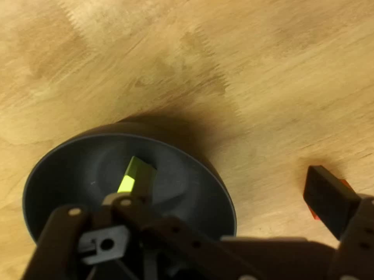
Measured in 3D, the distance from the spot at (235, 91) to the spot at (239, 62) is 2.4 centimetres.
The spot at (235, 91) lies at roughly 24.2 centimetres from the camera.
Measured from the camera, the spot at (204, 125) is 25.6 centimetres away.
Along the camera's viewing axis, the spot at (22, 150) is 27.4 centimetres out.
